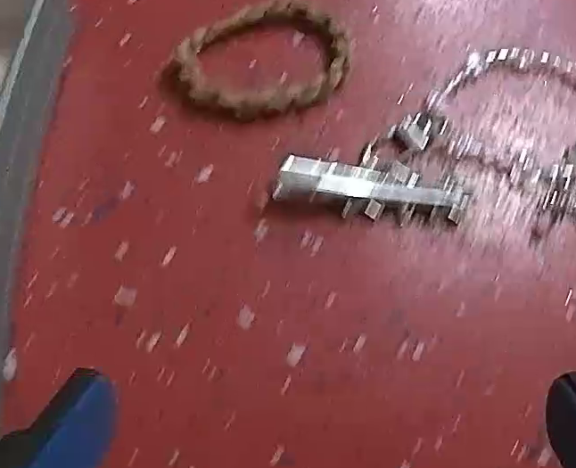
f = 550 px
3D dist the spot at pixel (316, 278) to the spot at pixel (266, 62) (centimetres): 8
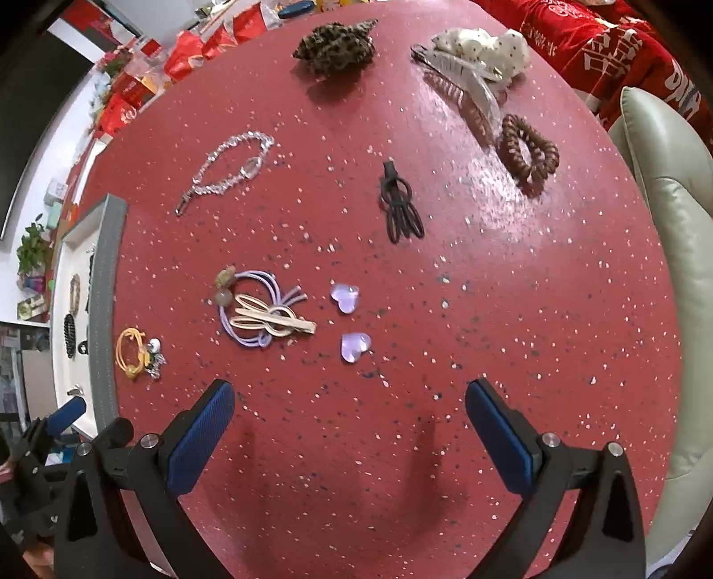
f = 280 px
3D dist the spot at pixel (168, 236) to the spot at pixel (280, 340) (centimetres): 16
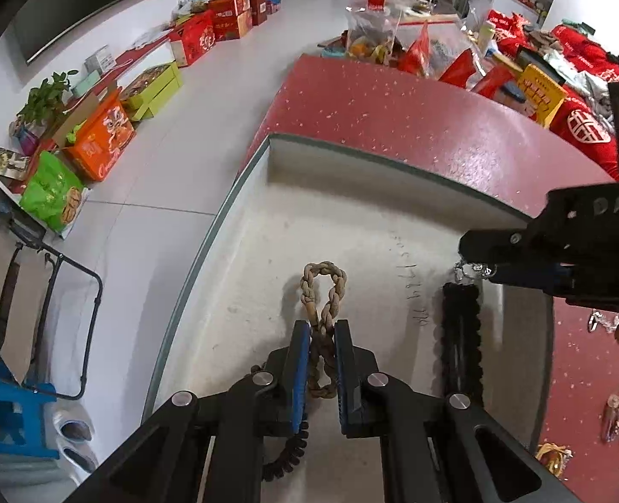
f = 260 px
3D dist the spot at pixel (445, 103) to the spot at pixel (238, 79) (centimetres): 138
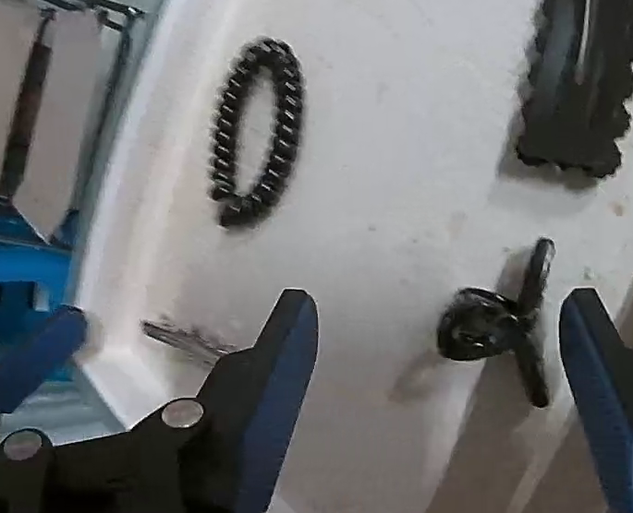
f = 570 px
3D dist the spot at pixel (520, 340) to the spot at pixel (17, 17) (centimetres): 122
